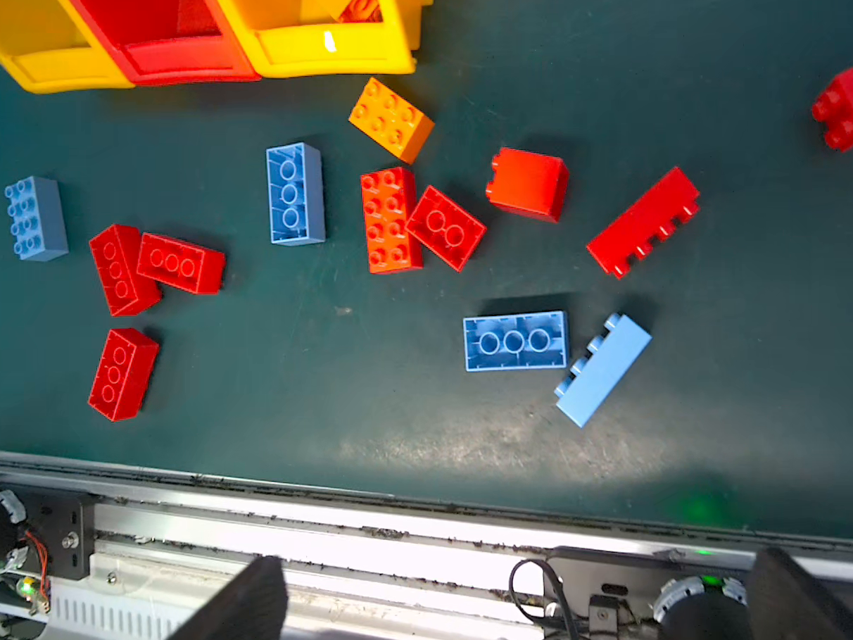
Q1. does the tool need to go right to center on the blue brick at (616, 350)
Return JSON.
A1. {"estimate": true}

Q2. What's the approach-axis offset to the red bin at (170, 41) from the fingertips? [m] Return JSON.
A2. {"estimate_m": 0.323}

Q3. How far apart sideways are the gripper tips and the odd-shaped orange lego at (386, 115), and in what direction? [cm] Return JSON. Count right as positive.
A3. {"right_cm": -7.0}

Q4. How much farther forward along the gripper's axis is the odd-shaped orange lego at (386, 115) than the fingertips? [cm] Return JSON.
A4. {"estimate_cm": 27.7}

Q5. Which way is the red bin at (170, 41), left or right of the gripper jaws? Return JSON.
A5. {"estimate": "left"}

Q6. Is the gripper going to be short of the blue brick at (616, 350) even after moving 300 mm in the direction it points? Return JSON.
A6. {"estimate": false}

